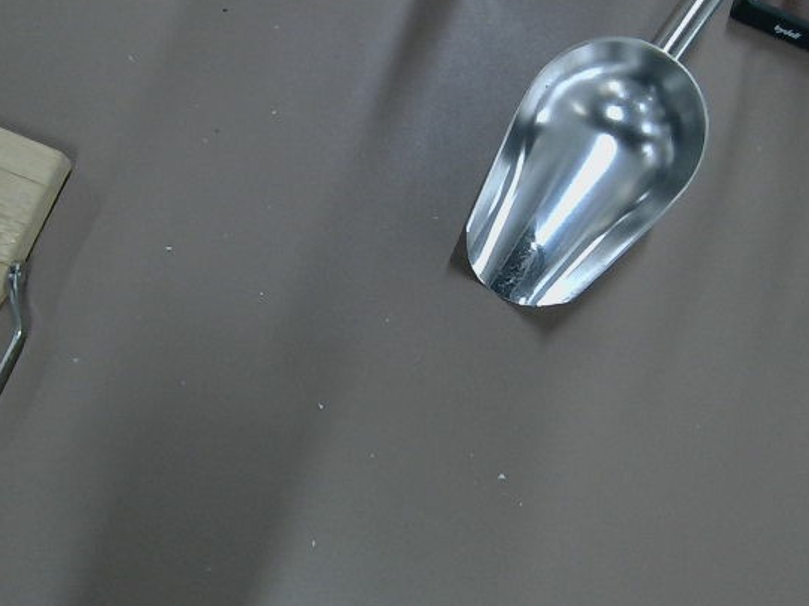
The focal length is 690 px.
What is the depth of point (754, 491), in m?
0.380
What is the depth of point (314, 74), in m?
0.398
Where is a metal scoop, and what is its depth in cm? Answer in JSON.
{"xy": [586, 193], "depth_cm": 36.7}
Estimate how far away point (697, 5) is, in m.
0.366
